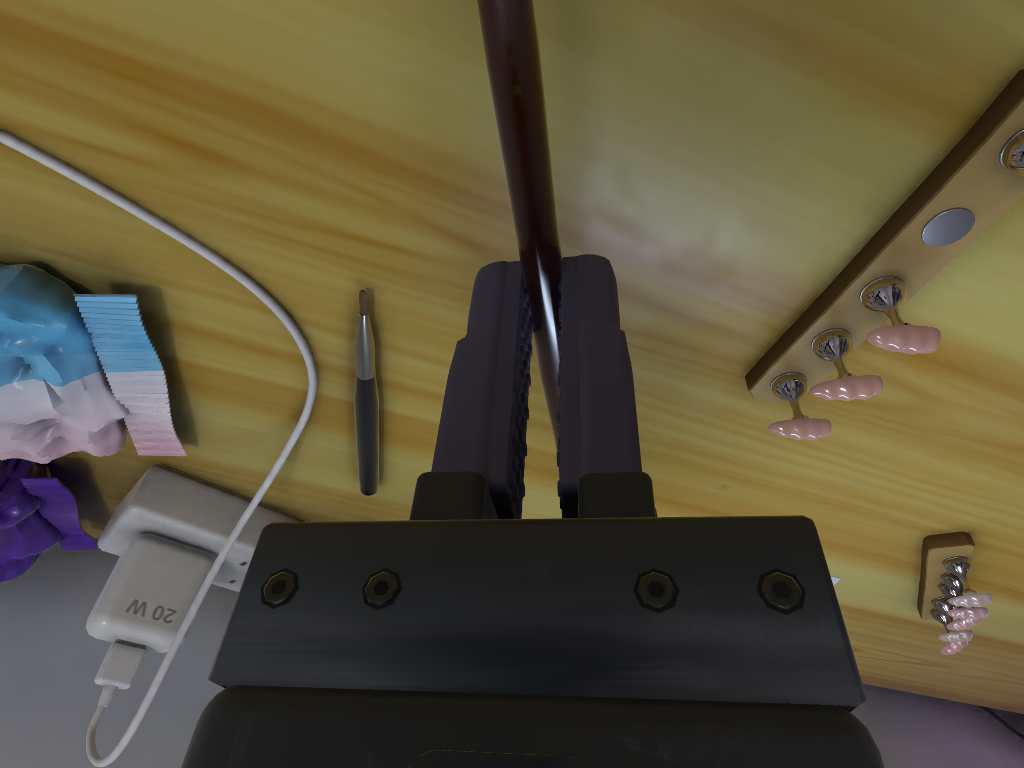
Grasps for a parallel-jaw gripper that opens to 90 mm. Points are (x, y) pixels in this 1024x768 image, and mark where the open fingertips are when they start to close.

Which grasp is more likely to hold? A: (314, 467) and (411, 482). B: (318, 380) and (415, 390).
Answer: B

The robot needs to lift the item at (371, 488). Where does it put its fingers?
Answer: [[329, 398], [407, 410]]

